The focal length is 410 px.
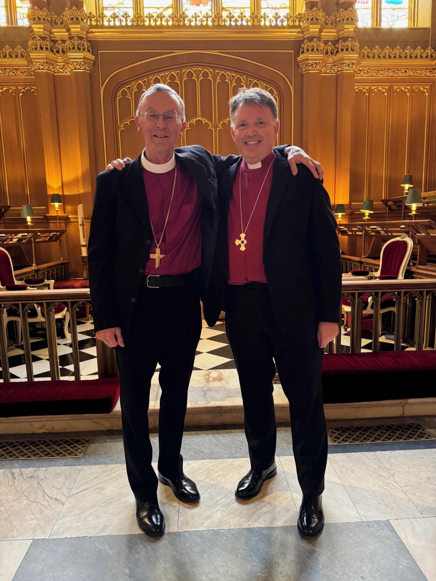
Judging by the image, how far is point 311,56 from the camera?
7.79 meters

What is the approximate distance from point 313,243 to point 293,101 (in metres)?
7.47

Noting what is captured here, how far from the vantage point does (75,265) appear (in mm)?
8266

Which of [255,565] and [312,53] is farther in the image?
[312,53]

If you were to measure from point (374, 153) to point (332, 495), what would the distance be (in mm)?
8676

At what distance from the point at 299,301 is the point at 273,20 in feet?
27.2

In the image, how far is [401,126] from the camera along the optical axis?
895 centimetres

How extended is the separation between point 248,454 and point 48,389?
51.3 inches

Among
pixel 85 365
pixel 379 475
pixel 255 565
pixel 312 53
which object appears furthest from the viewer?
pixel 312 53

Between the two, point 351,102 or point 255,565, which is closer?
point 255,565

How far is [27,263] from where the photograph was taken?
6891 millimetres

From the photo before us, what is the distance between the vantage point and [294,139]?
27.1 feet

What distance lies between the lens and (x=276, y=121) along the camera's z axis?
5.33ft

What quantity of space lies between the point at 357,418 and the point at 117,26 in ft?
26.7

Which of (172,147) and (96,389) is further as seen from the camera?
(96,389)

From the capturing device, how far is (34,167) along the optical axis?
858 cm

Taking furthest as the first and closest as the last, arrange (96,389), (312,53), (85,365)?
(312,53)
(85,365)
(96,389)

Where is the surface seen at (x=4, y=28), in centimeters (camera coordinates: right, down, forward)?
(-424, -520, 807)

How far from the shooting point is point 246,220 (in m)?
1.71

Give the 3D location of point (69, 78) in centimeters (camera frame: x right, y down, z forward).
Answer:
(-283, -405, 776)

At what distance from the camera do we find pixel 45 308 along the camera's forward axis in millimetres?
2705

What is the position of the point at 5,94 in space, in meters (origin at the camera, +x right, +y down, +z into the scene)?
(-4.33, -3.99, 8.29)

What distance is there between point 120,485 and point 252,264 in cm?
127
